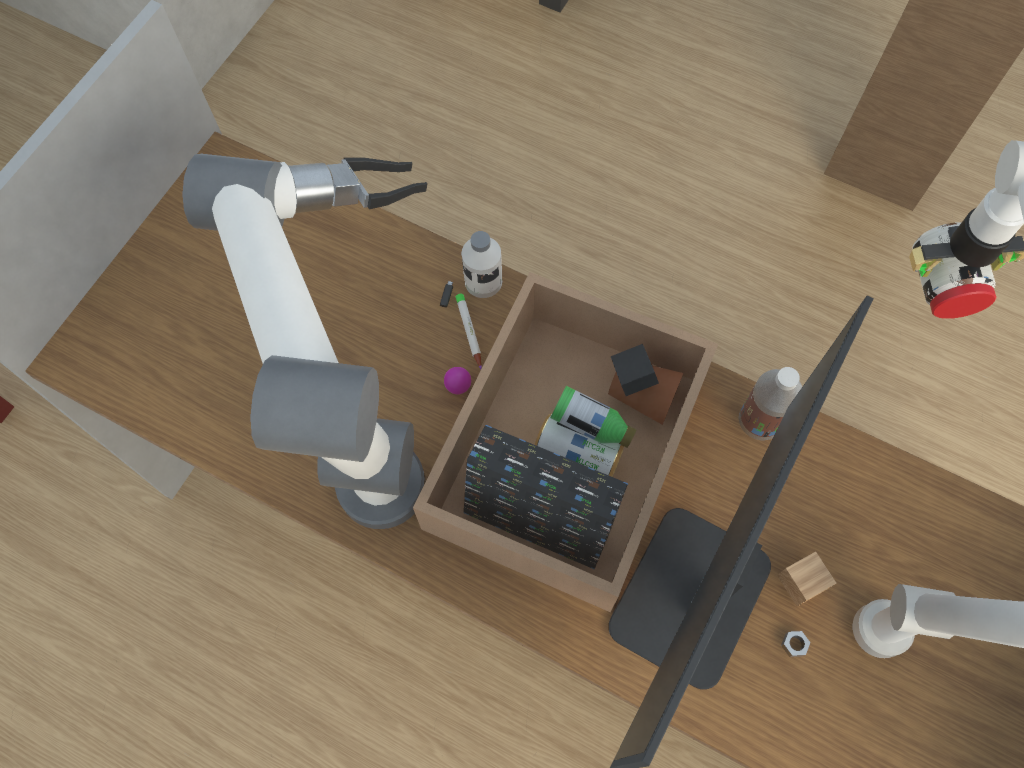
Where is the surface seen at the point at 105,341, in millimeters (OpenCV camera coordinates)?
(-654, -68, 1541)

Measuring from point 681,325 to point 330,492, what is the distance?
1.167 m

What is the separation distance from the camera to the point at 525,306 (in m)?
1.444

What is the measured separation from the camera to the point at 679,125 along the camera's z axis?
8.411ft

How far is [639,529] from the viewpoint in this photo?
50.85 inches

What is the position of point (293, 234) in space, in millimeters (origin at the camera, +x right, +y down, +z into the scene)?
(-368, -252, 1615)

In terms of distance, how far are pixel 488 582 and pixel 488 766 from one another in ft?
2.463

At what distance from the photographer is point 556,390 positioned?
1.497 meters

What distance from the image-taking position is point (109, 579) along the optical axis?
2.107 metres

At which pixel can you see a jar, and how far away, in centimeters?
(955, 280), 122.6 centimeters

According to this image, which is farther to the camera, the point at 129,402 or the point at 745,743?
the point at 129,402

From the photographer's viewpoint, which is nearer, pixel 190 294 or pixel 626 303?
pixel 190 294

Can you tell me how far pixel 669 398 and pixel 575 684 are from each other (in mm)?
867

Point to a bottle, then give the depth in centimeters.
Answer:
(592, 418), 135.9 centimeters

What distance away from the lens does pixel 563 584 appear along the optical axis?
4.376ft

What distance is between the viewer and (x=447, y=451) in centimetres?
133.7

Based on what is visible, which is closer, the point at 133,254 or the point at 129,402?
the point at 129,402

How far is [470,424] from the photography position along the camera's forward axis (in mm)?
1391

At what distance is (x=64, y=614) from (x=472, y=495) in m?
1.218
